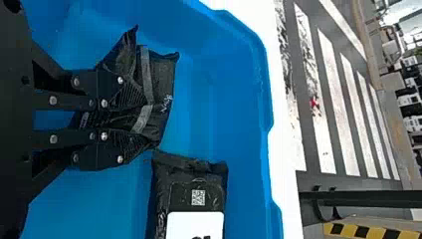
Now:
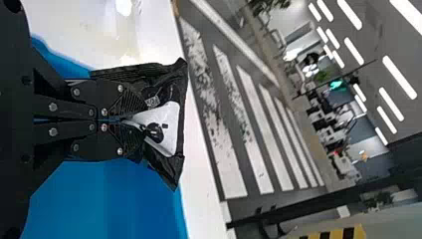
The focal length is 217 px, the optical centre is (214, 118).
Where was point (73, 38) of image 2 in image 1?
out of view
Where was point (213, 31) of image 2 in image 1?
out of view
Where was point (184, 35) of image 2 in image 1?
out of view
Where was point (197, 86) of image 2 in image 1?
hidden
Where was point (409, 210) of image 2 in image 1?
out of view
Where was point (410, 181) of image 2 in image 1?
out of view
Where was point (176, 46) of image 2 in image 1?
out of view
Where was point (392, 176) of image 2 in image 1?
out of view
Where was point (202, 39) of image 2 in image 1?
out of view
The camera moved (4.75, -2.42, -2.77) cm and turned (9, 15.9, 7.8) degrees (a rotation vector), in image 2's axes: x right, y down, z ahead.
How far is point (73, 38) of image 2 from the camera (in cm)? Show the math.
Same point in image 1: out of view, so can't triangulate
Estimated depth ≈ 32.7 cm
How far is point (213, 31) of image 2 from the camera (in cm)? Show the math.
Same point in image 1: out of view, so can't triangulate
Estimated depth ≈ 370.1 cm
